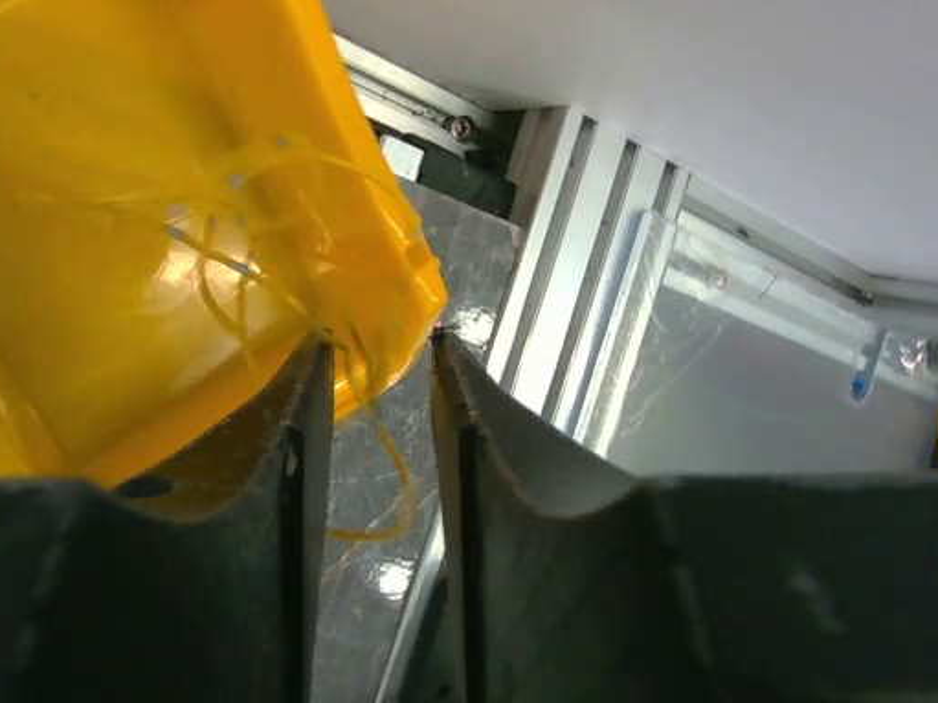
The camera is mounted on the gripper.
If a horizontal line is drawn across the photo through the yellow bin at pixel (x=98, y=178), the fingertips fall below it.
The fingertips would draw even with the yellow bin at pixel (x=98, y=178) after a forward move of 8.4 cm.
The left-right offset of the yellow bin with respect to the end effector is 8.9 cm left.
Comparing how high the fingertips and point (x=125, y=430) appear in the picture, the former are higher.
